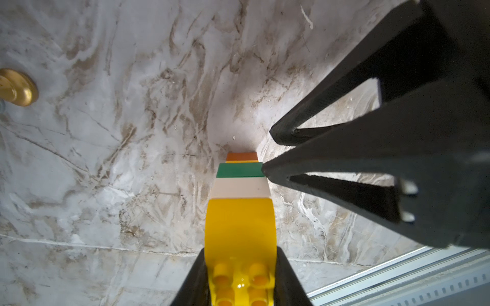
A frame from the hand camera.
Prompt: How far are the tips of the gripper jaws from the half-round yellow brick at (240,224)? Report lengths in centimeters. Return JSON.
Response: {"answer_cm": 2.7}

